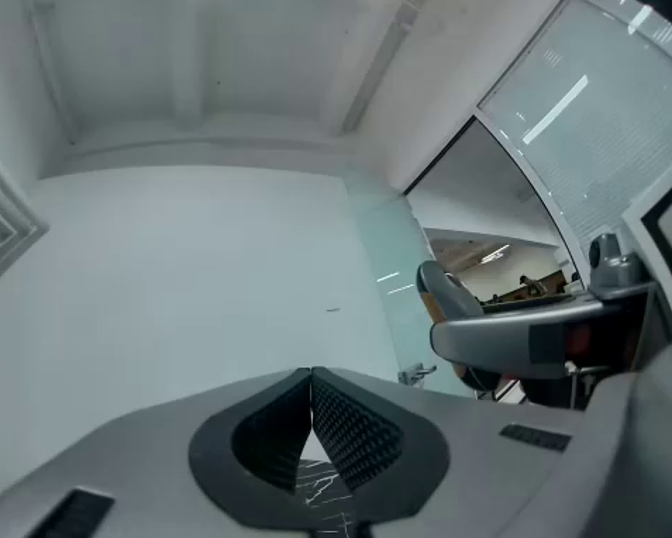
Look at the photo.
How far does the point at 251,335 lie from the point of view of this shot?
A) 69.0cm
B) 96.7cm
B
camera to the point at 257,327 distance pls
A) 40.5cm
B) 63.4cm
C) 99.4cm
C
Measured from the camera, is the point at 412,224 farther than the point at 268,268?
A) No
B) Yes
B
Is the point at 354,302 further away from the camera than the point at 399,178?
A) No
B) Yes
A
Find the depth of the point at 382,368.
A) 119.0cm
B) 70.2cm
A
dist the point at 257,327 to the point at 251,335?
A) 38.8cm
B) 19.7cm
C) 5.1cm
D) 10.0cm
C
